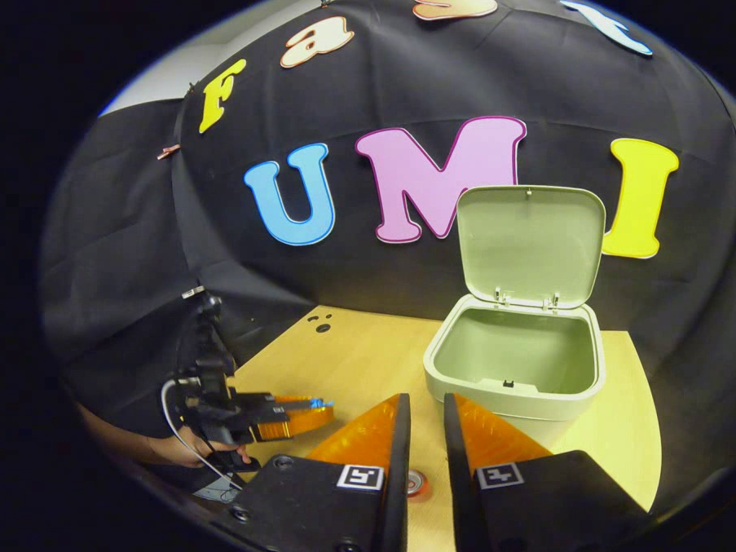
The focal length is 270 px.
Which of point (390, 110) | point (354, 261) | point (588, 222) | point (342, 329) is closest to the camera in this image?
point (588, 222)

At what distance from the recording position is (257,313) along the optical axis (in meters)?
1.067

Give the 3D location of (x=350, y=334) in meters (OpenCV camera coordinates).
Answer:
(-0.060, 0.205, 0.804)

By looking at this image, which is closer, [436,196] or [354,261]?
[436,196]

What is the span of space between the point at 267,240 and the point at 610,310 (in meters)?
1.041

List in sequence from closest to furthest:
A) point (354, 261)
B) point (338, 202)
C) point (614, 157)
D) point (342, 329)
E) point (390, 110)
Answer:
point (614, 157) → point (390, 110) → point (338, 202) → point (354, 261) → point (342, 329)

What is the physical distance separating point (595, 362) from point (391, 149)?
53.9cm

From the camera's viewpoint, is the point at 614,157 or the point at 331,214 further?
the point at 331,214

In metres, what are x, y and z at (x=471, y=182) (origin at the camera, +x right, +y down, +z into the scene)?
(0.192, -0.211, 0.454)

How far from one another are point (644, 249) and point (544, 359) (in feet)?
1.185

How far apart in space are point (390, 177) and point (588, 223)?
41.0 centimetres

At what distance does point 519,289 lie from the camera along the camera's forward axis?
0.326 m

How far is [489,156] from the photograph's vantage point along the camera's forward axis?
40.5cm

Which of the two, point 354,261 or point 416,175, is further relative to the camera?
point 354,261

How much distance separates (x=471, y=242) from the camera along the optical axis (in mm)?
327

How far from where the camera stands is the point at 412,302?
2.509 feet

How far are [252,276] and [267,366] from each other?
0.460 meters

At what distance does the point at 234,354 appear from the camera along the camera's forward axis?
1.039 meters

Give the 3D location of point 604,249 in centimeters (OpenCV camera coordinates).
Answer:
(48.0, -7.1, 37.8)

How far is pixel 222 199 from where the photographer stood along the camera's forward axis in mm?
821

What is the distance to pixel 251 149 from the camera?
639 millimetres

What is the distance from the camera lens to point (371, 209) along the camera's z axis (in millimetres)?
607

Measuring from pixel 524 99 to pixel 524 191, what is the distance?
277mm
